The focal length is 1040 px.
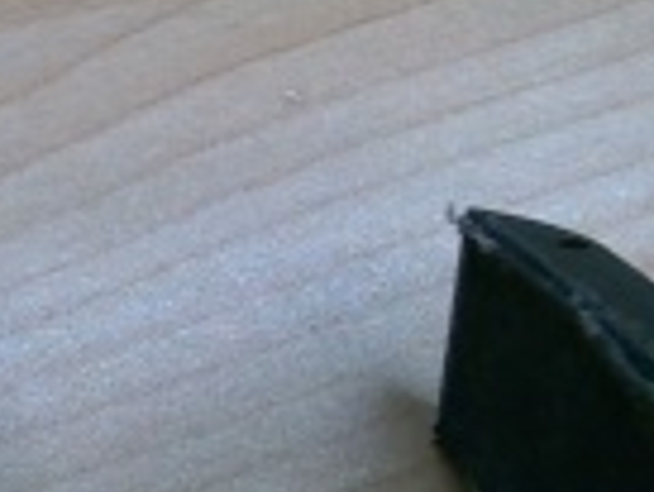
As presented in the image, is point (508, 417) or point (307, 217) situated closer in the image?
point (508, 417)

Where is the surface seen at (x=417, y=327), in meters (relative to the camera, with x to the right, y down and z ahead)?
(0.009, 0.009, 0.118)

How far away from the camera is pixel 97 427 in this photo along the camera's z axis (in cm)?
10.4

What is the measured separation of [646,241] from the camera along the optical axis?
0.130m

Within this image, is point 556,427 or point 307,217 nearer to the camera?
point 556,427

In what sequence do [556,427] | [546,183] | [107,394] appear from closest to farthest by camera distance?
[556,427], [107,394], [546,183]

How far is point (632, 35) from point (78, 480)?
0.092 m

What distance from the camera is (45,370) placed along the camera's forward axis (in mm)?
106

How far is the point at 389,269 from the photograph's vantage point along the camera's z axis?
4.77 inches

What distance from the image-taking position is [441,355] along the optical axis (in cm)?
11.7

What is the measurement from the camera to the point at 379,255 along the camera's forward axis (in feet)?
0.399

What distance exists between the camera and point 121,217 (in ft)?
0.384

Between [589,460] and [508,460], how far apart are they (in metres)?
0.011

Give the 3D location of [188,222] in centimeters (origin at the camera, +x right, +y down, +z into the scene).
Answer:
(-1.6, -0.3, 11.9)

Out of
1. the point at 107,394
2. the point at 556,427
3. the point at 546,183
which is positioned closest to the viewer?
the point at 556,427

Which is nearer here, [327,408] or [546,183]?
[327,408]

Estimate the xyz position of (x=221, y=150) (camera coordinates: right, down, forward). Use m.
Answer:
(-0.013, -0.011, 0.124)

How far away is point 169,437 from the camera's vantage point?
106 mm

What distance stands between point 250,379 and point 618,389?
0.044 meters

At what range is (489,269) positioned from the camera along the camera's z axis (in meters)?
0.089

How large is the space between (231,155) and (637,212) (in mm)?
47

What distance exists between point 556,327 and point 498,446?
1.3 centimetres

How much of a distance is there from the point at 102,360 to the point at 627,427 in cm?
5.3
